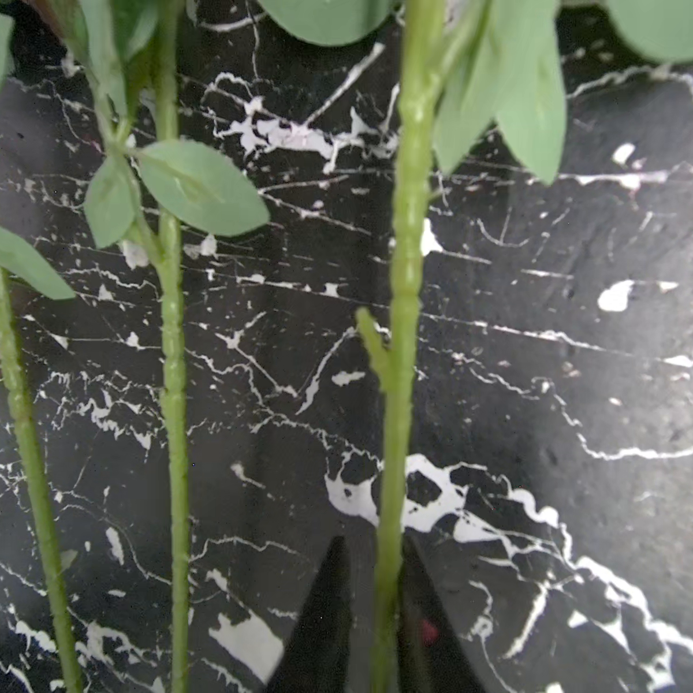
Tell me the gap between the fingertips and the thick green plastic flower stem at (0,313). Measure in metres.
0.130 metres
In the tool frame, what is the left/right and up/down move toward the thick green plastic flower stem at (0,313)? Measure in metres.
left by 0.115 metres; up by 0.041 metres
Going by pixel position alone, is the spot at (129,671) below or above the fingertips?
below
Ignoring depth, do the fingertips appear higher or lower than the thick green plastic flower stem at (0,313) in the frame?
lower
